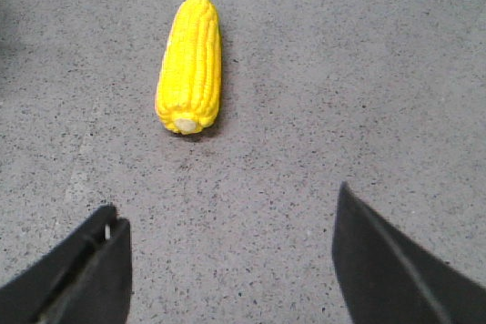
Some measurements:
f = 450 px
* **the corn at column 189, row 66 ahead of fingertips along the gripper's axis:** 25.4 centimeters
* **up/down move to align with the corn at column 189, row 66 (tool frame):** down: 2.2 centimeters
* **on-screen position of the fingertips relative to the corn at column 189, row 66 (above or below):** below
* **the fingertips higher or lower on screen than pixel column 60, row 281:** higher
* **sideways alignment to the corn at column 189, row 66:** left: 3.0 centimeters
